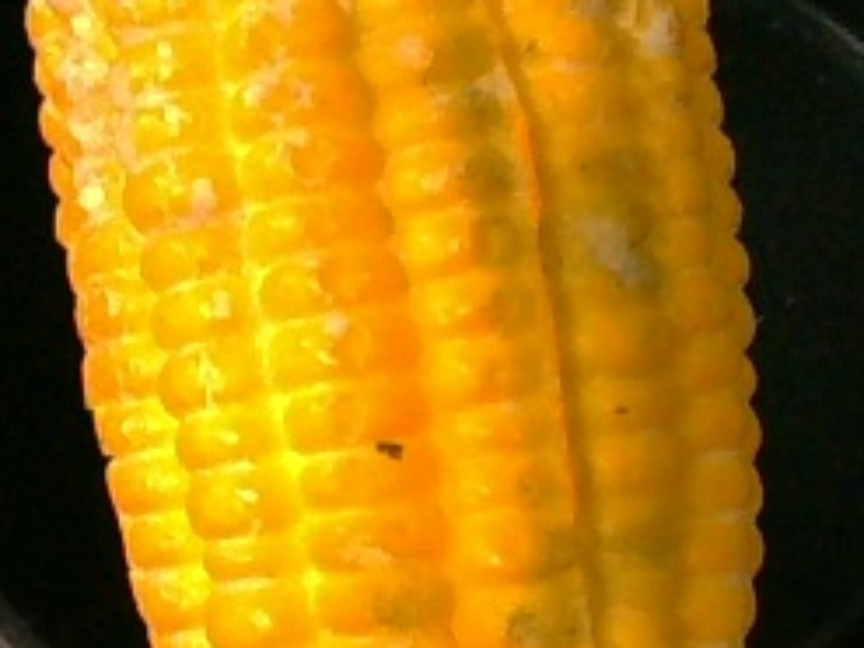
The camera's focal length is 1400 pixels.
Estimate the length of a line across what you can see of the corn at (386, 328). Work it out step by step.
Physical size ≈ 4.6 cm
Edges: (85, 372), (743, 277)
Size in the image = sqrt((743 - 85)^2 + (372 - 277)^2) = 665 px
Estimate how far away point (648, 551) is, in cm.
9.0
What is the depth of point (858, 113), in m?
0.24
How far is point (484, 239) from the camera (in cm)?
8.5
